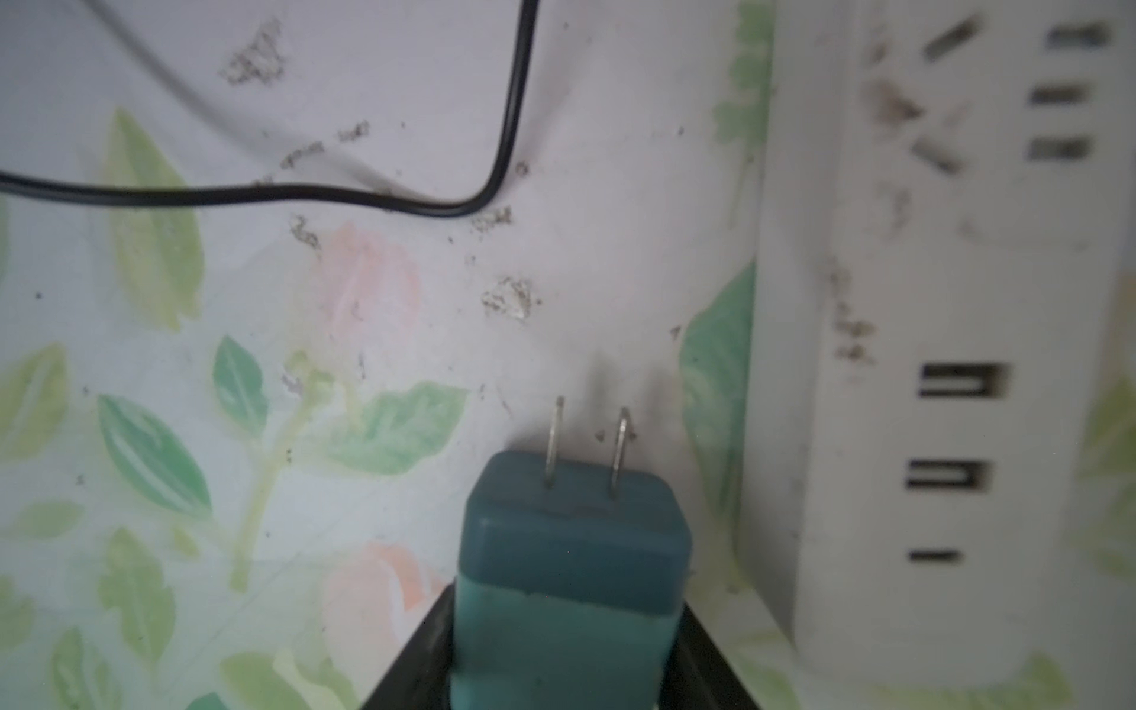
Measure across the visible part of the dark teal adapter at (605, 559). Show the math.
Actual size: about 4.0 cm
Edge pixels: (460, 551), (688, 564)
Apparent size = sqrt((688 - 460)^2 + (564 - 551)^2) = 228 px
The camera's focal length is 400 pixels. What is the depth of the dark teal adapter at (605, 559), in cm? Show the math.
Distance from the camera = focal length * actual size / apparent size = 400 * 4.0 / 228 = 7.0 cm
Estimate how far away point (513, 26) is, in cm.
7.9
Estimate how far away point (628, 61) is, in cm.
7.9
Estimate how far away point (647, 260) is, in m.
0.085
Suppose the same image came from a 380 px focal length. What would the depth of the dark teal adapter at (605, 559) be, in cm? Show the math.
Distance from the camera = focal length * actual size / apparent size = 380 * 4.0 / 228 = 6.7 cm
